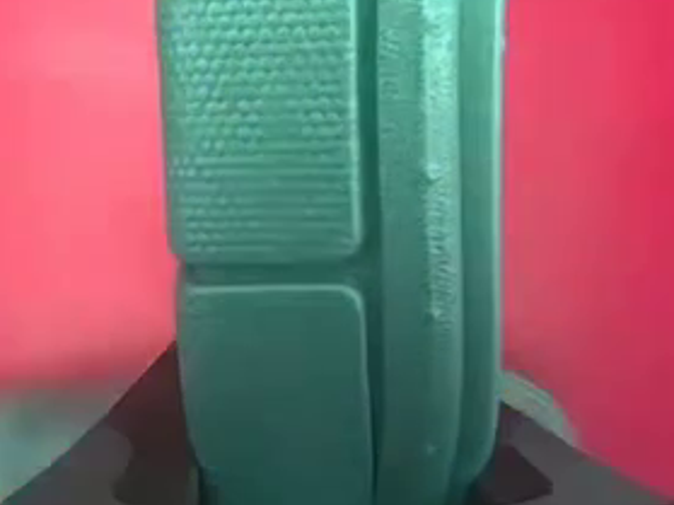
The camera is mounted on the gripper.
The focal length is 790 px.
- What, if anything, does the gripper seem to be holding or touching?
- A teal-green object with raised panels
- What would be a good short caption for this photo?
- A teal, partly textured object seen up close against a vivid pinkish-red backdrop.
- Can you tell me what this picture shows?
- A close-up of a teal-green object with smooth and textured raised panels, in front of a blurry pinkish-red background, with dark gripper parts at the bottom.
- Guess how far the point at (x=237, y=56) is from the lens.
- 0.064 meters
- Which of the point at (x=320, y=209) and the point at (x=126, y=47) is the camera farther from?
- The point at (x=126, y=47)
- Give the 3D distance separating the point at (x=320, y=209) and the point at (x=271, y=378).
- 0.016 meters
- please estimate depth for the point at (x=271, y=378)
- 0.069 meters
